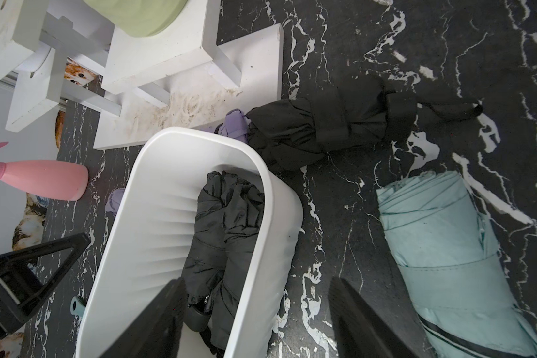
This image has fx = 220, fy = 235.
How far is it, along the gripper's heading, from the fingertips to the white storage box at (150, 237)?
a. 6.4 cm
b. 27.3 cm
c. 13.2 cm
c
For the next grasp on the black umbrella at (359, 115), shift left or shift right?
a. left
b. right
b
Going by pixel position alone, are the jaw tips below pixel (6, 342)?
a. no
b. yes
a
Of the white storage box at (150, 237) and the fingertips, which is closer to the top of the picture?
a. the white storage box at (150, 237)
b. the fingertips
a
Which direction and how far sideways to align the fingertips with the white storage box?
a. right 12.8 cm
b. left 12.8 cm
b
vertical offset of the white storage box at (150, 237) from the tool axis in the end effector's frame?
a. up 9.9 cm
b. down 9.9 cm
b
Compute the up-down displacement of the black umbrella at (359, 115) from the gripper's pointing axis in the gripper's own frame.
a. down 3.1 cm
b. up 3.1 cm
b
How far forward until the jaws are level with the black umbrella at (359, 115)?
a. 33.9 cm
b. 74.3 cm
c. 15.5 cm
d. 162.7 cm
c
